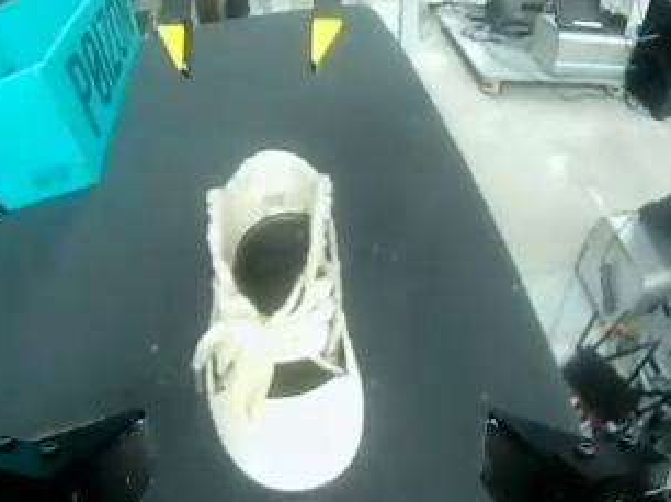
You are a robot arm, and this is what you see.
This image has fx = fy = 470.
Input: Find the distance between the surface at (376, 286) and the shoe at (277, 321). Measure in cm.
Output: 12
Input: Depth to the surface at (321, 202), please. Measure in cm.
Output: 28
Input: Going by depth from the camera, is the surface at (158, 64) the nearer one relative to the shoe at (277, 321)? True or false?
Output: False
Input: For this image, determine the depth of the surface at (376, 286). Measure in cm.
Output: 36
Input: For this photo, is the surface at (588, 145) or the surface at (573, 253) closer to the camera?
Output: surface at (573, 253)
